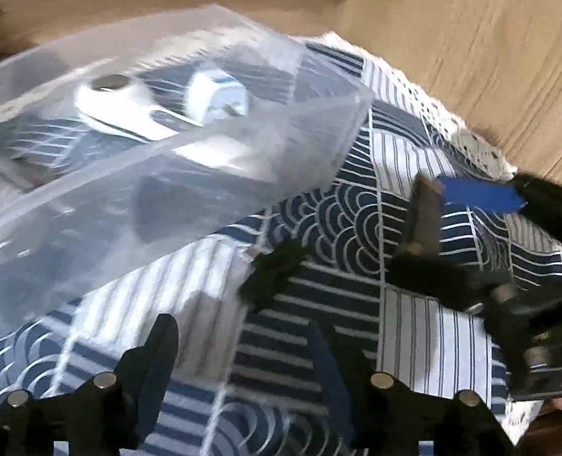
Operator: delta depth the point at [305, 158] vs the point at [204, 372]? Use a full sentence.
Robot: Seen from the camera, the point at [305, 158] lies further off than the point at [204, 372] by about 0.037 metres.
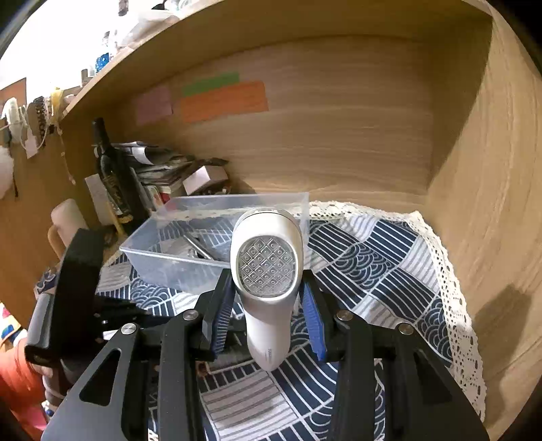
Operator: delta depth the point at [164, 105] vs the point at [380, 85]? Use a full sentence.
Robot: Seen from the camera, the point at [164, 105] lies further off than the point at [380, 85] by about 0.151 metres.
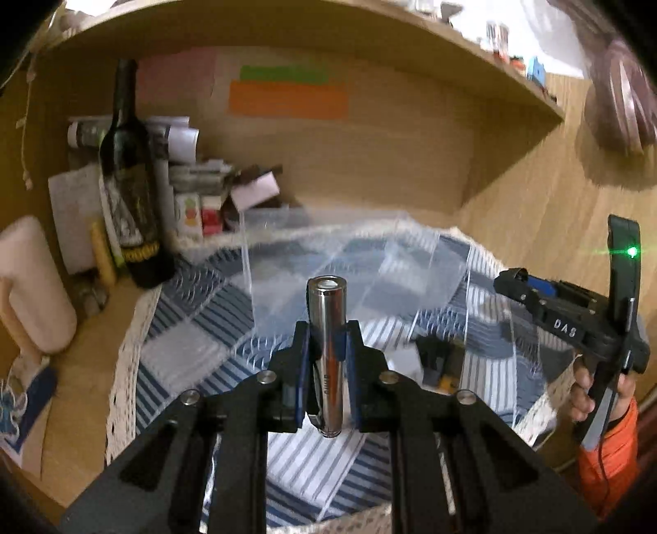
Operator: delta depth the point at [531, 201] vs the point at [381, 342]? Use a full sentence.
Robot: Seen from the camera, the point at [531, 201] lies further off than the point at [381, 342] by about 0.081 metres.
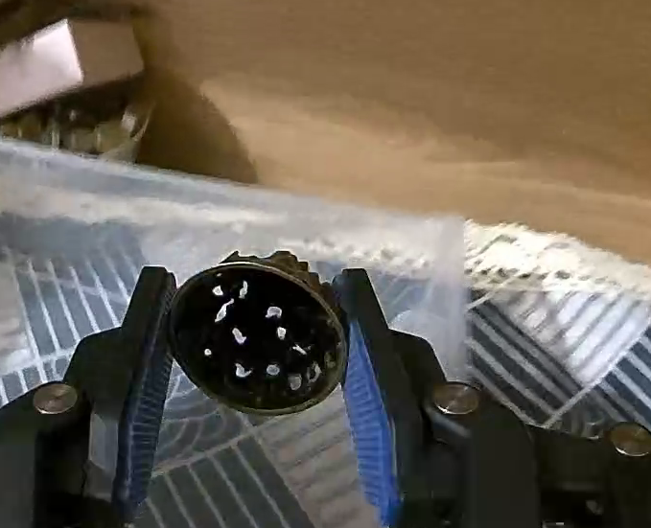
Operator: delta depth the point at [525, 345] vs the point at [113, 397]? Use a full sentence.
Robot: Seen from the camera, the point at [525, 345] lies further off than the point at [113, 397] by about 0.206 metres.
